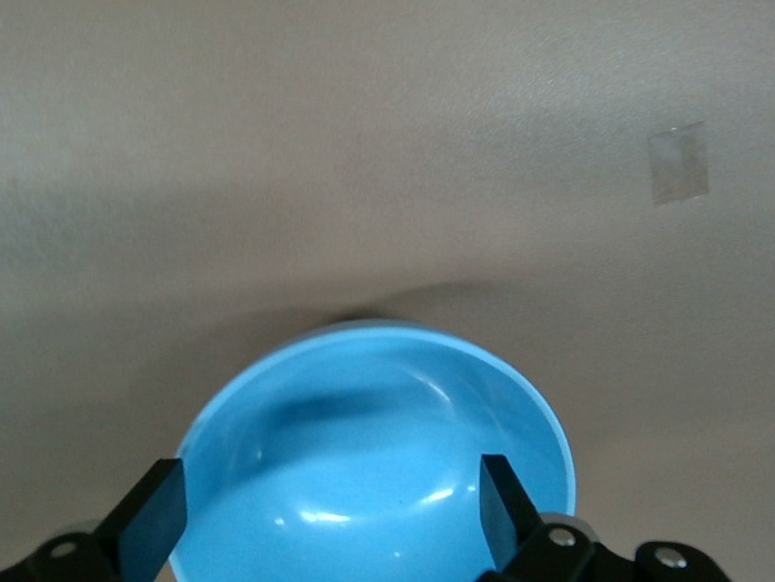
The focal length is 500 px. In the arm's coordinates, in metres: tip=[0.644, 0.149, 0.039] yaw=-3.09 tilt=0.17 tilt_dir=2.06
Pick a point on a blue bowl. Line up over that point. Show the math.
Blue bowl: pixel (332, 462)
Spot straight below the gripper: (333, 414)
Error right in the picture ≈ -0.002 m
Error up in the picture ≈ -0.021 m
Picture right, in the arm's axes = (cos(yaw), sin(yaw)) = (cos(-3.09), sin(-3.09)) = (-0.999, -0.052)
Picture up, in the arm's axes = (-sin(yaw), cos(yaw)) = (0.052, -0.999)
Move = error right × picture right + error up × picture up = -0.002 × (-0.999, -0.052) + (-0.021) × (0.052, -0.999) = (0.001, 0.021) m
New position = tip + move = (0.644, 0.149) + (0.001, 0.021) = (0.645, 0.170) m
Distance to move = √(0.001² + 0.021²) = 0.021 m
Lined up before the move (within 0.02 m)? 0.021 ≥ 0.02, so no
